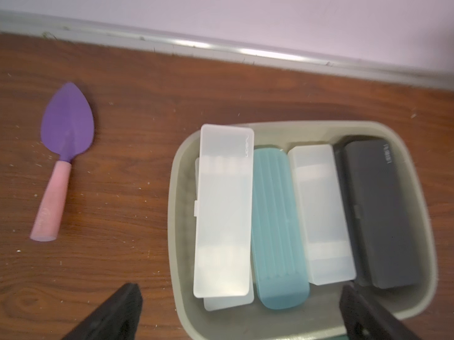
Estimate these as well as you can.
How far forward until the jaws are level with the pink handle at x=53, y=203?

That'd be 16.3 cm.

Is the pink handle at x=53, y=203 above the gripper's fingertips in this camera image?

Yes.

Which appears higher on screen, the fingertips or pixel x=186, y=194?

Pixel x=186, y=194 is higher in the picture.

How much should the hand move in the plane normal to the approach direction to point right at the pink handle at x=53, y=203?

Move 24.8 cm left and 7.8 cm down.

